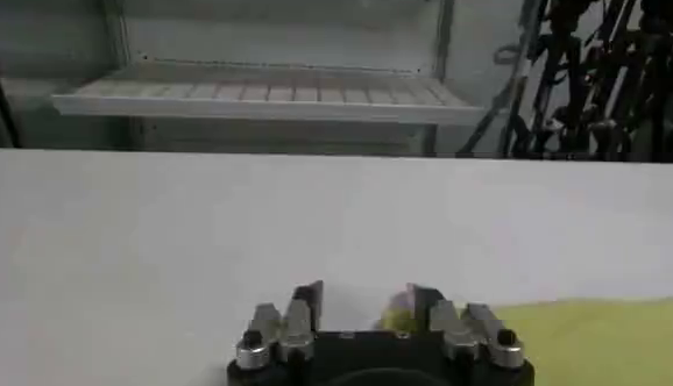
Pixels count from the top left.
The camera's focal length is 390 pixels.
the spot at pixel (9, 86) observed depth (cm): 70
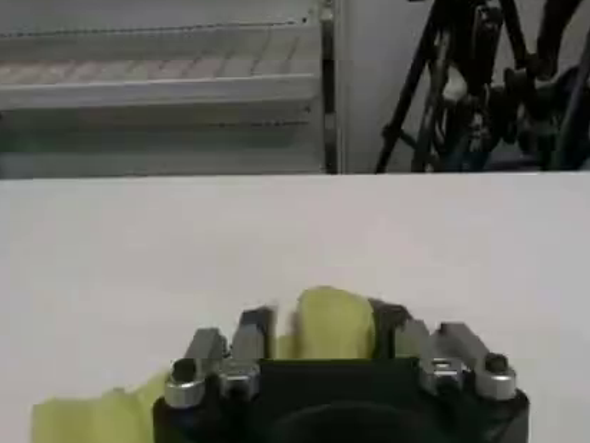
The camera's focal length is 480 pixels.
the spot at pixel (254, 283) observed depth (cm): 25
